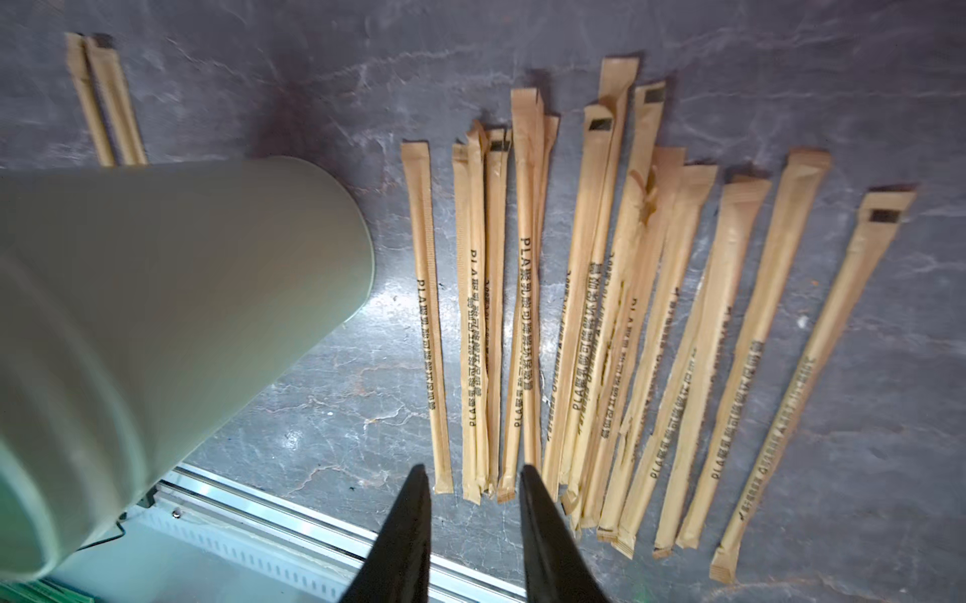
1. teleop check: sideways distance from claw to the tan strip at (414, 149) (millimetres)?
left by 35 millimeters
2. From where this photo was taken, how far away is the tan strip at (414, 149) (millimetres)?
approx. 183 millimeters
